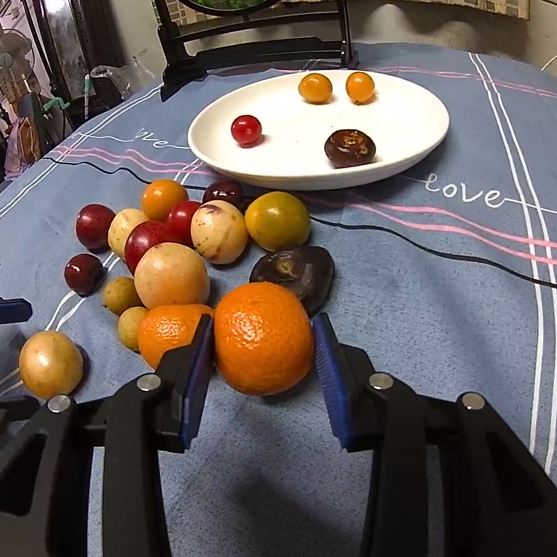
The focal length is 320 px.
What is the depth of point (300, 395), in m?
0.134
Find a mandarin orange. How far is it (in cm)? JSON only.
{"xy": [264, 337], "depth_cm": 10.3}
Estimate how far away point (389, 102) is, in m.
0.319
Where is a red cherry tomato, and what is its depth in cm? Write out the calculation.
Position in the image: (246, 129)
Opposite edges: (245, 114), (247, 148)
Size in the image = sqrt((247 - 245)^2 + (148 - 114)^2) = 34 px
True size: about 3.3 cm
Distance = focal length * true size / size in the image = 320 * 3.3 / 34 = 31.1 cm
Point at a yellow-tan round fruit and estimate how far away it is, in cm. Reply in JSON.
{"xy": [50, 364], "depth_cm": 14.1}
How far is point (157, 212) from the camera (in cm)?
23.0
